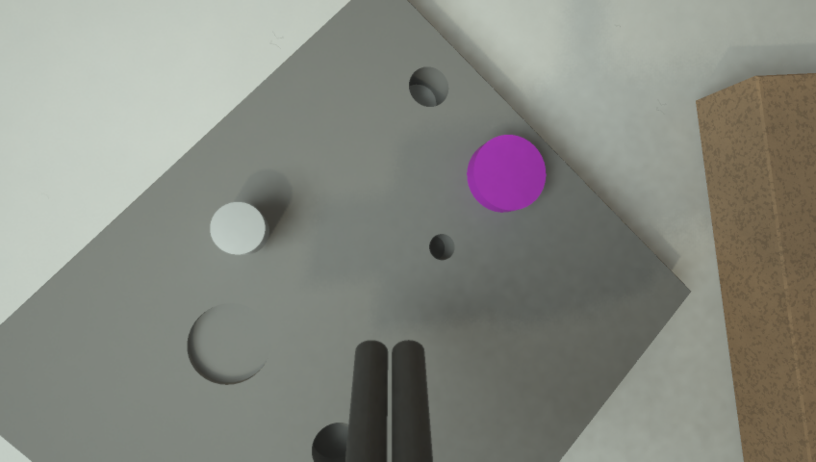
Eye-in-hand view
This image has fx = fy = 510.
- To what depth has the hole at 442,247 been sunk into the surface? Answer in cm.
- approx. 1.5cm
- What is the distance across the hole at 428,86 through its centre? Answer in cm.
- approx. 1.6cm
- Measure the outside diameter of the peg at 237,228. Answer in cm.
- approx. 1.7cm
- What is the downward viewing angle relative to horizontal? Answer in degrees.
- approx. 79°
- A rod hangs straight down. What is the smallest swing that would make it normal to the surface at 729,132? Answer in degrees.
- approx. 90°
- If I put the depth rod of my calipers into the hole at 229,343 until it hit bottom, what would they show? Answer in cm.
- approx. 0.3cm
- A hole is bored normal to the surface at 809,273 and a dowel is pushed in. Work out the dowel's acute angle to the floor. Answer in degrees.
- approx. 90°
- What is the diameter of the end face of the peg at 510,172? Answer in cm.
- approx. 2.9cm
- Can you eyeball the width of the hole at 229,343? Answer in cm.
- approx. 2.8cm
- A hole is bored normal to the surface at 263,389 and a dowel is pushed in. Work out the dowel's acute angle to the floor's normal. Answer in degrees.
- approx. 0°
